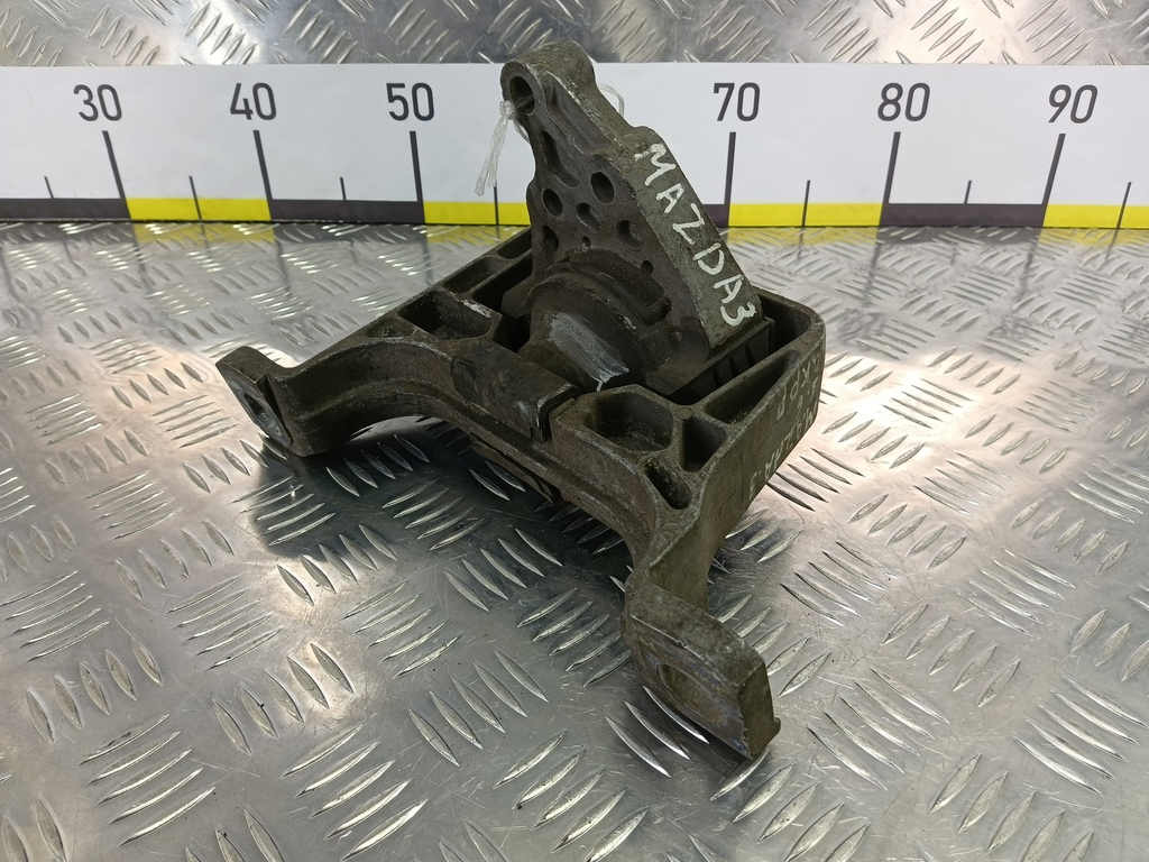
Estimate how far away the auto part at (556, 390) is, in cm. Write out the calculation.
Edges: (359, 330), (777, 735)
Real size ≈ 20.7 cm
Size in pixels = sqrt((777 - 359)^2 + (735 - 330)^2) = 582 px
Focal length ≈ 760 px
Distance = focal length * real size / size in pixels = 760 * 20.7 / 582 = 27.0 cm
